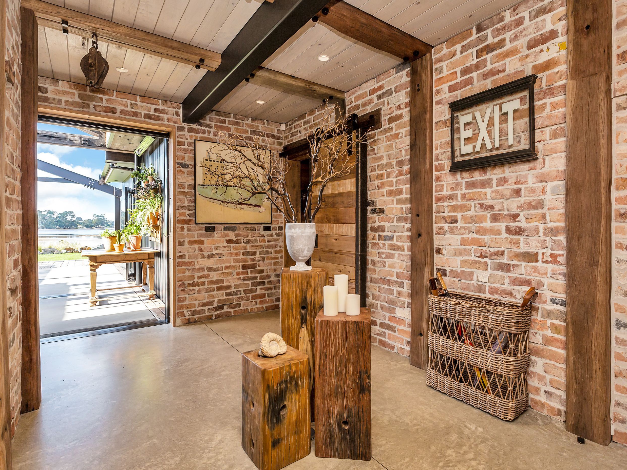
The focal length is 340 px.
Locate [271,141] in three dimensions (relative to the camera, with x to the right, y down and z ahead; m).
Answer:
(-0.51, -1.16, 4.28)

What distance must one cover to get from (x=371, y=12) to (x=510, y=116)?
3.37 ft

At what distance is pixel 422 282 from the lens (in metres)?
2.48

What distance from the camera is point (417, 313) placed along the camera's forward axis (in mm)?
2522

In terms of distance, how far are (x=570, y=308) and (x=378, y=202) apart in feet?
5.17

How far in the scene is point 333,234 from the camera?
3431 millimetres

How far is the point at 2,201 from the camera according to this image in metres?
1.24

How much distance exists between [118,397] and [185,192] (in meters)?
2.13

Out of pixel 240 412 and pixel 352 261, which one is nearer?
pixel 240 412

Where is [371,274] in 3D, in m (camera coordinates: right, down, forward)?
(0.51, 0.34, 2.98)

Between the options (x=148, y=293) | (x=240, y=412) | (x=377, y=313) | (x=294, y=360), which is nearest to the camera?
(x=294, y=360)

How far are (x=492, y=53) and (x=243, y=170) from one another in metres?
2.70

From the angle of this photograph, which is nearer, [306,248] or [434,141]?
[306,248]

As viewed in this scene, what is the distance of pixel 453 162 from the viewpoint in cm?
225

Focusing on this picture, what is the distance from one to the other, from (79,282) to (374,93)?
6297 millimetres

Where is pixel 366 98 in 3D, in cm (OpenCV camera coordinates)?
(48, -121, 301)

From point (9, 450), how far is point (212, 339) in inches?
82.3

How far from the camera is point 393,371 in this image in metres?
2.45

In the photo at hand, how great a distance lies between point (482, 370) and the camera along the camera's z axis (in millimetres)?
1913

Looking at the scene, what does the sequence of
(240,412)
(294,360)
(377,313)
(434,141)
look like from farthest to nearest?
(377,313) > (434,141) > (240,412) > (294,360)

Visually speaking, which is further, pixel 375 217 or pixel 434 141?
pixel 375 217

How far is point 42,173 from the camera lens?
30.3ft

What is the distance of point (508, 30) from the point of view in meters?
1.95
